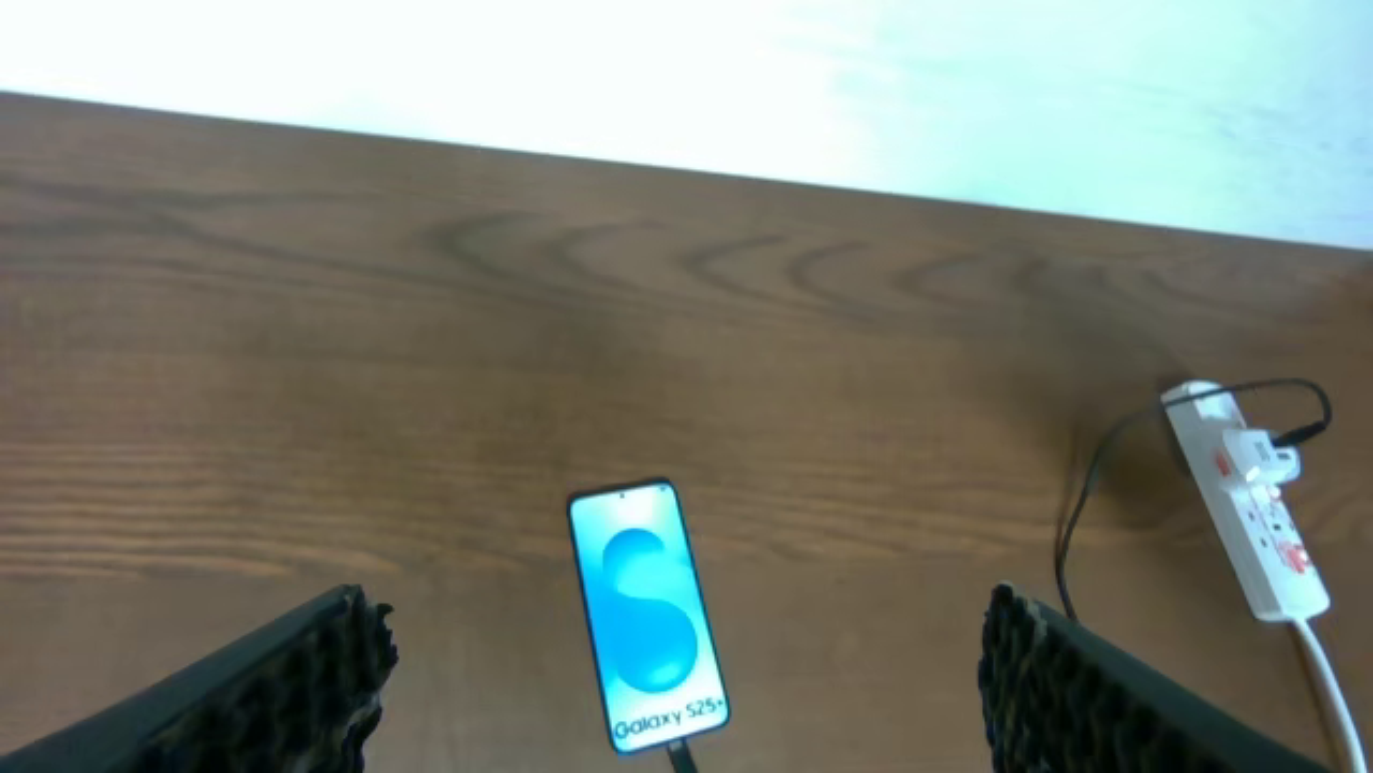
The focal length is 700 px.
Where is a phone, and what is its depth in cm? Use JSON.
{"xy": [659, 677], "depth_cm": 42.4}
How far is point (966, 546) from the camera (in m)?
0.526
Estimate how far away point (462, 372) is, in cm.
49.1
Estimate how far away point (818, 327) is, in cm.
58.5
